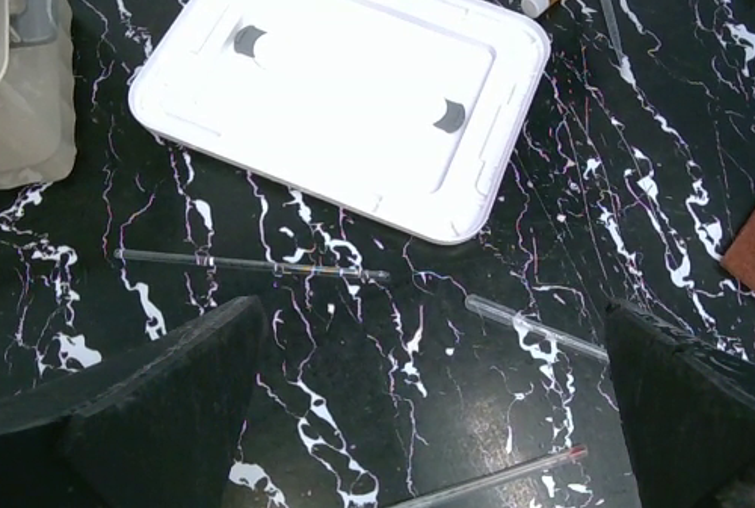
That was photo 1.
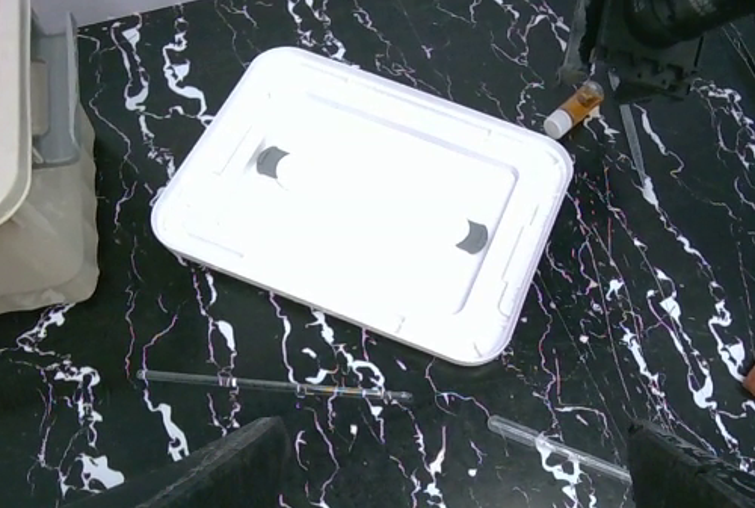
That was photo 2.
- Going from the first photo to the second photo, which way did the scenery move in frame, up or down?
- down
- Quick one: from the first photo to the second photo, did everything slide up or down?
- down
